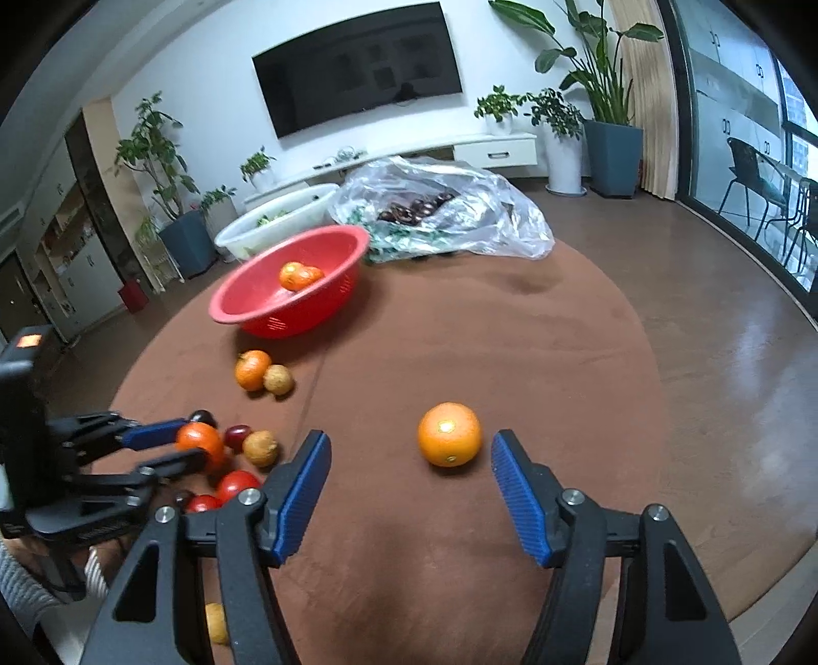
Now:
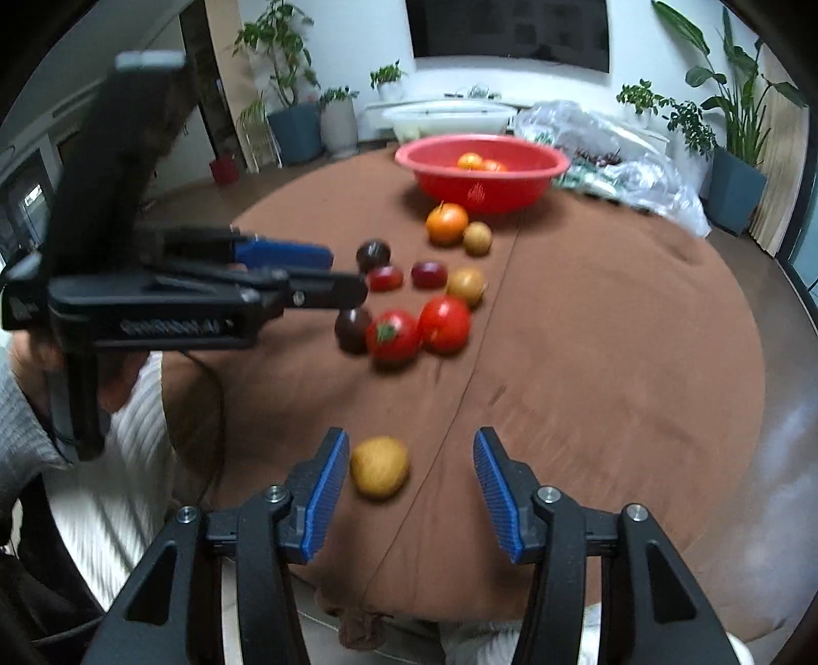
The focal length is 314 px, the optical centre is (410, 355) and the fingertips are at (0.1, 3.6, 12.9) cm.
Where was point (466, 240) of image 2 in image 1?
[267, 387]
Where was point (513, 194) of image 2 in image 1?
[311, 311]
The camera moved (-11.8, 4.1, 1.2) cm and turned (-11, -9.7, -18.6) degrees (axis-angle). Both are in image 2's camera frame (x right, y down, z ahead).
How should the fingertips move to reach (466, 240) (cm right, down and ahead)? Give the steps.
In image 1: (267, 387)
Lens distortion: too large to triangulate
Depth by eye: about 24.3 cm
Right of the camera: about 4.6 cm
Down from the camera: about -9.4 cm
From the fingertips = (right, down, depth) - fingertips = (4.6, -9.4, 24.3) - (0.1, 3.6, 12.9) = (4.5, -13.0, 11.4) cm
Between the fingers? no
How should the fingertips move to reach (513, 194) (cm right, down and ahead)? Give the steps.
In image 1: (311, 311)
Lens distortion: too large to triangulate
Depth by eye: about 26.2 cm
Right of the camera: about 9.9 cm
Down from the camera: about -15.5 cm
From the fingertips = (right, down, depth) - fingertips = (9.9, -15.5, 26.2) - (0.1, 3.6, 12.9) = (9.8, -19.1, 13.3) cm
Between the fingers? no
